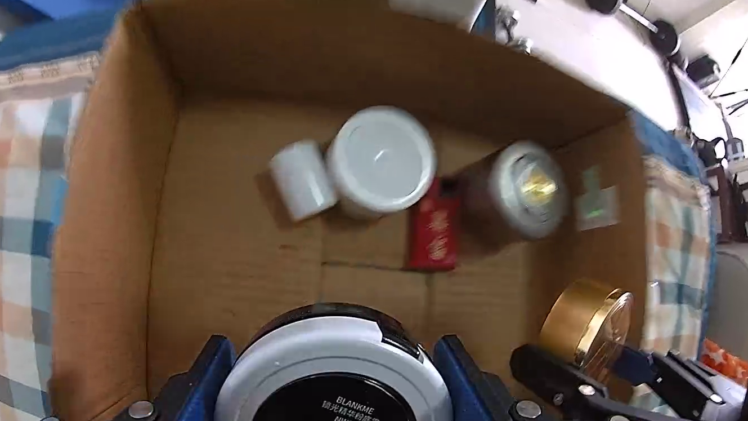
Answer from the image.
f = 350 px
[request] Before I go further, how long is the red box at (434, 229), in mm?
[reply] 67 millimetres
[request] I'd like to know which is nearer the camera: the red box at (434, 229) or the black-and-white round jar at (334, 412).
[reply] the black-and-white round jar
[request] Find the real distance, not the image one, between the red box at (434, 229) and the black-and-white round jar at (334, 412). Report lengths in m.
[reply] 0.176 metres
